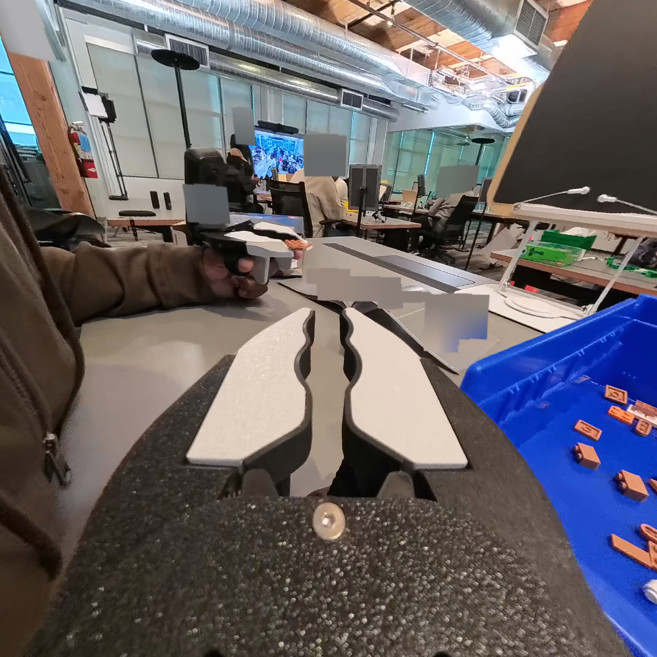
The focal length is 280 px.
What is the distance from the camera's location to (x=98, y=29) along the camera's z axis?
13.448 feet

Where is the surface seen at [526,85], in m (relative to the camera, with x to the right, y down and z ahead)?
(3.520, -4.337, 4.910)

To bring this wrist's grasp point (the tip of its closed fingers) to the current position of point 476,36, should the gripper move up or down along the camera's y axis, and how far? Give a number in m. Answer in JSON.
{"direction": "up", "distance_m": 3.355}

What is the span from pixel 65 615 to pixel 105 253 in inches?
16.24

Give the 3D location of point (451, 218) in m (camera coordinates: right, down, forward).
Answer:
(1.682, -1.504, 3.780)

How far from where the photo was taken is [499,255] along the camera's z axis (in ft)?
5.309

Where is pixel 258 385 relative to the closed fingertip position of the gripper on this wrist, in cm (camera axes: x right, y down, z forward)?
(-2.1, 2.5, -6.1)

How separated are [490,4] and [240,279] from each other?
14.545 ft

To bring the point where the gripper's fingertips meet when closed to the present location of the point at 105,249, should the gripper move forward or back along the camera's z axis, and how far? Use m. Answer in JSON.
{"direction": "forward", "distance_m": 0.206}

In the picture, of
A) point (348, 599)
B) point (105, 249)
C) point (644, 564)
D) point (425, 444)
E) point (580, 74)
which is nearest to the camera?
point (348, 599)

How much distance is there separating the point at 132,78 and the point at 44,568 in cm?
696.4

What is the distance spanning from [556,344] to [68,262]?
49.1 cm

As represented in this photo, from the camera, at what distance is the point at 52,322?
0.665 feet

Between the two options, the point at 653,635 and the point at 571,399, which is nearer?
the point at 653,635

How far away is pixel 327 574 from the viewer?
44 mm

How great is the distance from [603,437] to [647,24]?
1.991 feet

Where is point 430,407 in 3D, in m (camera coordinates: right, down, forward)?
(0.029, 0.022, 0.078)

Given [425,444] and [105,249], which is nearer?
[425,444]

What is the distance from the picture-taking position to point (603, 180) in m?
0.419

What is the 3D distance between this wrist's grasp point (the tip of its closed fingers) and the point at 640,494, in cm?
24.1

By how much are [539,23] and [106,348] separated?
5.268 m

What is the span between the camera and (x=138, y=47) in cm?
431.3

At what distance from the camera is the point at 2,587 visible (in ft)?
0.376

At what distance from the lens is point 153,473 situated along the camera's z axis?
0.060 meters

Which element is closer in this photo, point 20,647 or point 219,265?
point 20,647

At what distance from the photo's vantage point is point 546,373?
0.184 meters

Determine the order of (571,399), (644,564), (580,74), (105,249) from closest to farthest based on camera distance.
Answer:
(644,564) < (571,399) < (105,249) < (580,74)
